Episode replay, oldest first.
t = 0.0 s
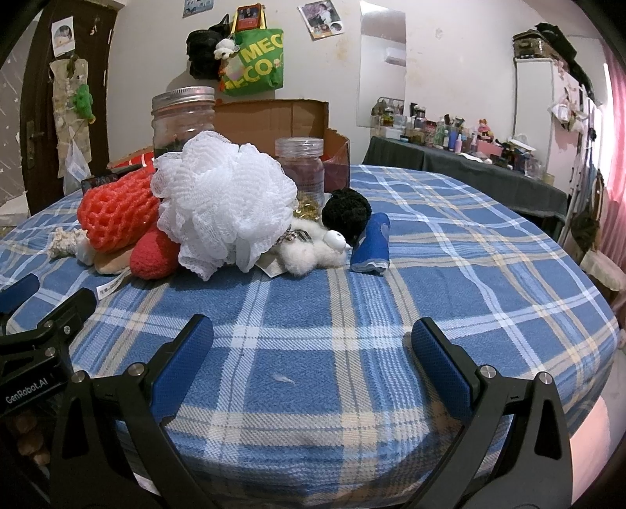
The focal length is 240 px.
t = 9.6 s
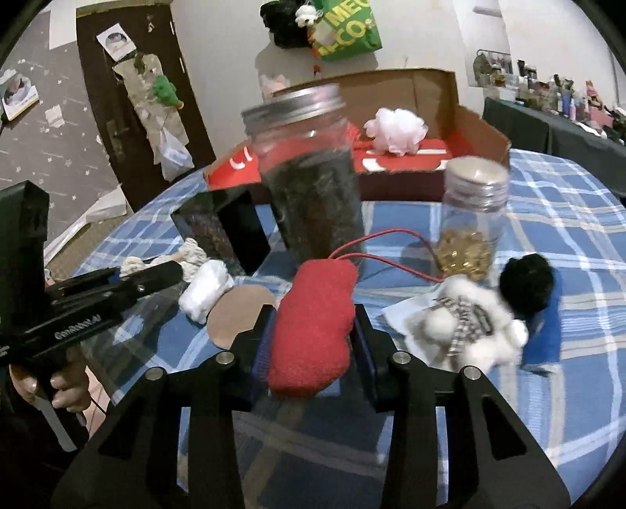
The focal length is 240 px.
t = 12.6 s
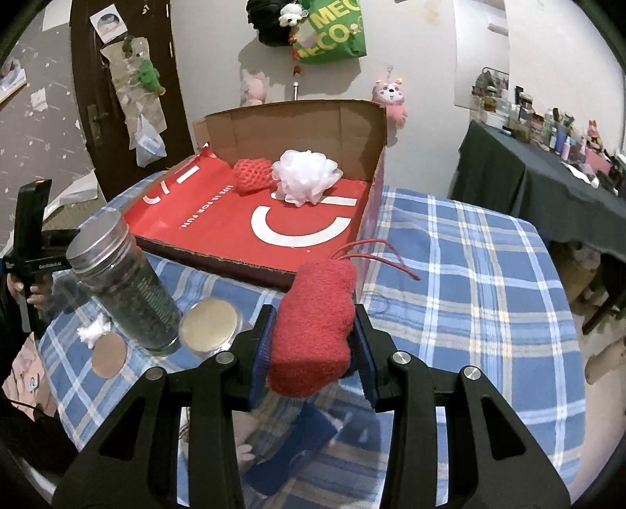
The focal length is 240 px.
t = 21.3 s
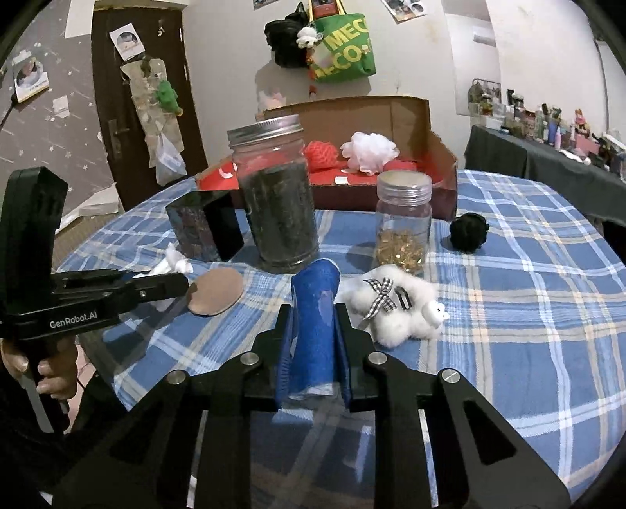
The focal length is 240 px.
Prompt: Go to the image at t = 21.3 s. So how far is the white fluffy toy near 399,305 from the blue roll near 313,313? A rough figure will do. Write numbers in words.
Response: six centimetres

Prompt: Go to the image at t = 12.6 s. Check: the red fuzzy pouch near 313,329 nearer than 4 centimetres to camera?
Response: no

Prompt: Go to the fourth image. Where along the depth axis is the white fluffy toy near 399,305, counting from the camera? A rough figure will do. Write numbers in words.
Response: fourteen centimetres

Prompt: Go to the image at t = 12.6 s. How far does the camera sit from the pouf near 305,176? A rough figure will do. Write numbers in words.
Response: thirty-two centimetres

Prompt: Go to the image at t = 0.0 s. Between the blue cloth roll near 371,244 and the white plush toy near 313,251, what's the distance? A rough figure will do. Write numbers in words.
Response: four centimetres

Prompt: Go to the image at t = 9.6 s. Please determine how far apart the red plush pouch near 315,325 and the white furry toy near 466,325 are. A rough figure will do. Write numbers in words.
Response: eight centimetres

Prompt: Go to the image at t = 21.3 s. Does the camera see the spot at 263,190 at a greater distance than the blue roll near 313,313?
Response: yes

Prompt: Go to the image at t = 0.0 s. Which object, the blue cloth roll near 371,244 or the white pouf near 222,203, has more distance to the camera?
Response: the blue cloth roll

